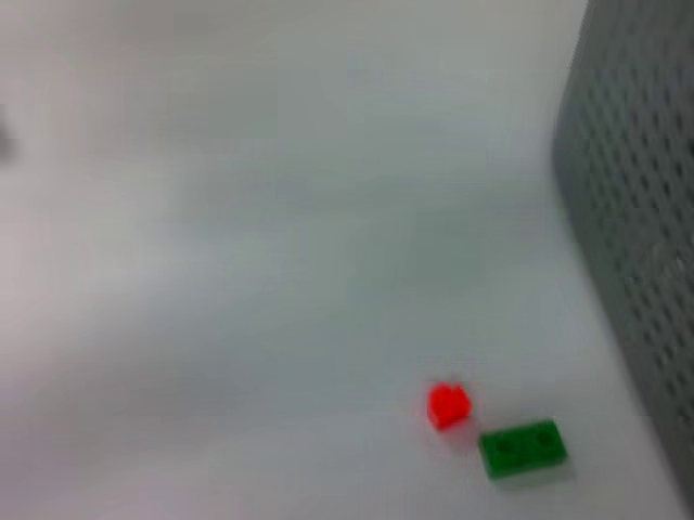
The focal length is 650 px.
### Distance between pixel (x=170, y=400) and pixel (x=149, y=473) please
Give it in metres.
I'd say 0.033 metres.

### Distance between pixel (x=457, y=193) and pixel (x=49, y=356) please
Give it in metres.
I'd say 0.218 metres.

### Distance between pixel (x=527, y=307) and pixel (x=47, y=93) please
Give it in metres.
I'd say 0.306 metres.

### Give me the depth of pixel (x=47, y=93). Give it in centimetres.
I'd estimate 39.9 centimetres.

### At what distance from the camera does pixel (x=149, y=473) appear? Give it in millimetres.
287 millimetres from the camera.

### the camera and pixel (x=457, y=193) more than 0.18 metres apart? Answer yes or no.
Yes

